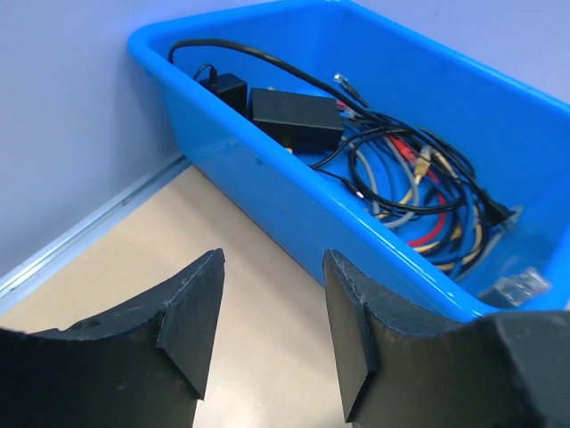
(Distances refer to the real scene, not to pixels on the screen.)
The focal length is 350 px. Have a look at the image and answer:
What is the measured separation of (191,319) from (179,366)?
13 millimetres

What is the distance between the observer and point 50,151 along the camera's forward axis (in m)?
0.298

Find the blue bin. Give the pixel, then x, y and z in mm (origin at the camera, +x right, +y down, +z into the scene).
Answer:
(267,178), at (-15, -31, 268)

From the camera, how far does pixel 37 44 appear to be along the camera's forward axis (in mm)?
253

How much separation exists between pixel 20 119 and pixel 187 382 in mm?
276

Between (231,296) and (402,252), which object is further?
(231,296)

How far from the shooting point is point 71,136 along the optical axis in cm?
31.0

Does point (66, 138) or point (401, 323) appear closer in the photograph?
point (401, 323)

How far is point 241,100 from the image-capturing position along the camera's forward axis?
38.5 cm

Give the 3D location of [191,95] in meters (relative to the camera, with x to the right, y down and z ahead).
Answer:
(-0.075, -0.096, 0.272)

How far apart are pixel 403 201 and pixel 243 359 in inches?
9.47

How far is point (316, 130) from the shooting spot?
1.270 feet

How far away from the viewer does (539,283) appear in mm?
168

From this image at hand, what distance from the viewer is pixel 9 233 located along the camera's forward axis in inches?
11.76

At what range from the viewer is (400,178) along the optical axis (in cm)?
41.3

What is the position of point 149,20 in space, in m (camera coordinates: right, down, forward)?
(-0.129, -0.185, 0.322)

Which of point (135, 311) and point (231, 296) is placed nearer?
point (135, 311)

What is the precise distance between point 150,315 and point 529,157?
0.427m
